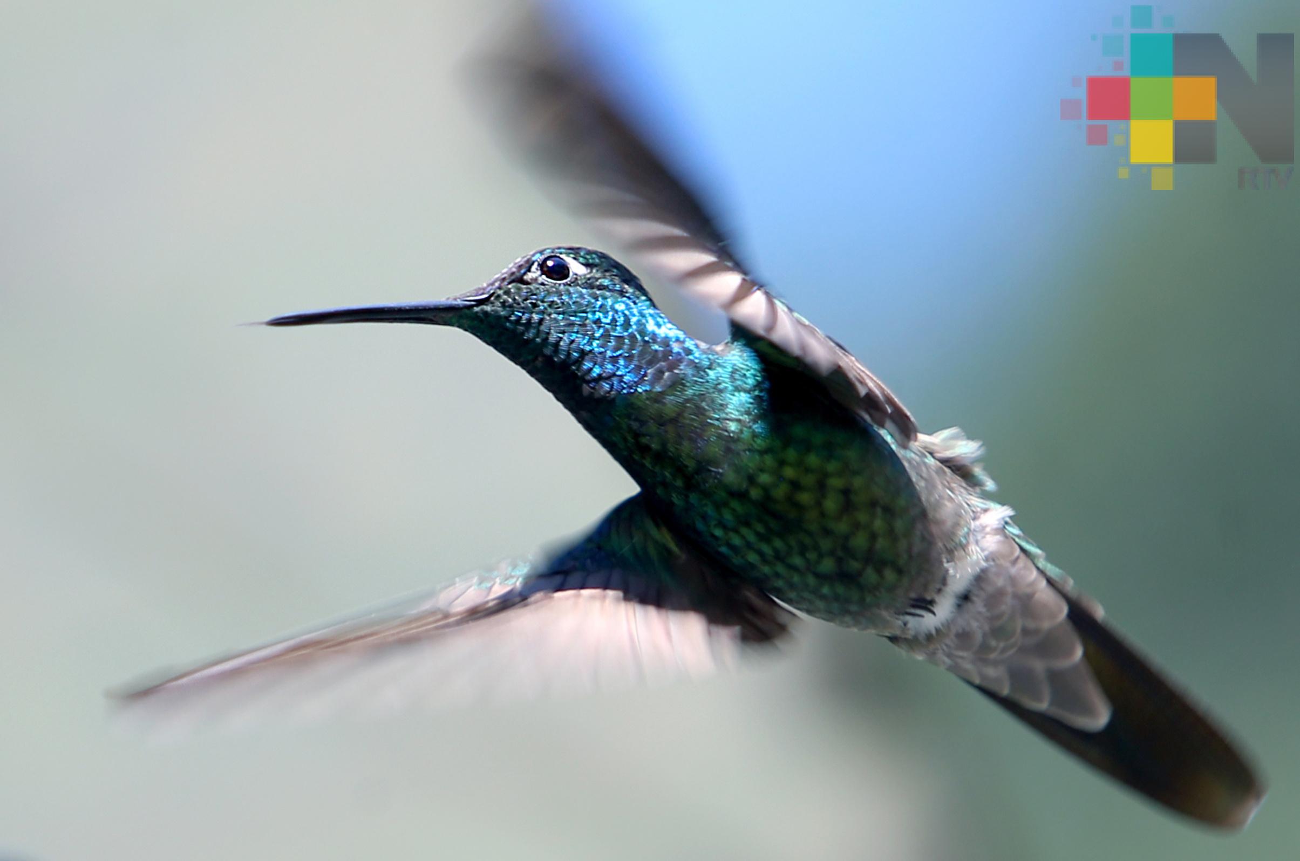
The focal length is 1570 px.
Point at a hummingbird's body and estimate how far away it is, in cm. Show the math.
Location: (727, 503)
Edge pixels: (274, 323), (1257, 783)
Apparent span = sqrt((1257 - 274)^2 + (783 - 323)^2) = 1085 px
Actual span ≈ 11.3 cm
Distance = focal length * actual span / apparent span = 1570 * 11.3 / 1085 = 16.4 cm
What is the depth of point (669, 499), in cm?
16.2
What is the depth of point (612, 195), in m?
0.142
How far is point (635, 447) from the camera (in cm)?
16.0
